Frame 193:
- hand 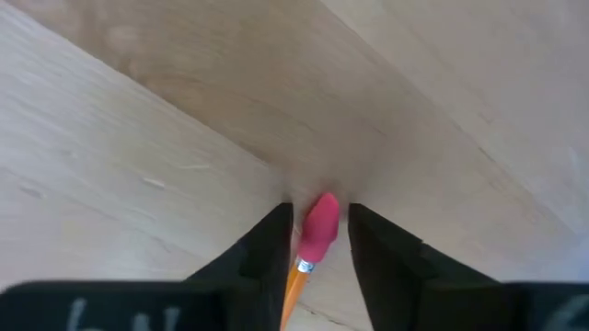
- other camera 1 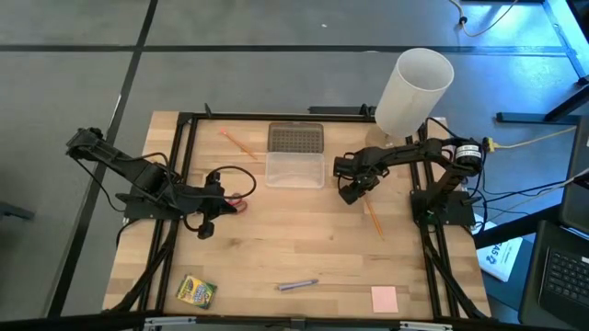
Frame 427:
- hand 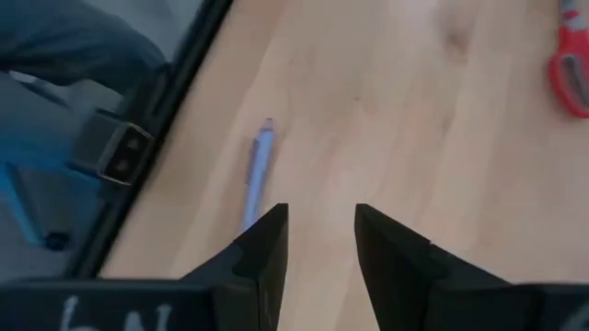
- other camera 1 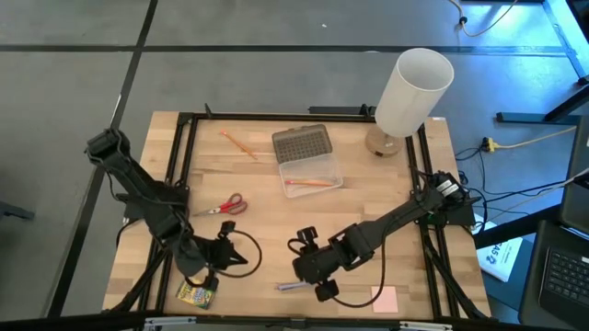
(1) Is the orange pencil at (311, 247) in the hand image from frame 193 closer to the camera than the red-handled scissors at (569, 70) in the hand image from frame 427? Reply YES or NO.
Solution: YES
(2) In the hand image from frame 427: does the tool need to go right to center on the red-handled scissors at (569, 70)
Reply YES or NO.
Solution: YES
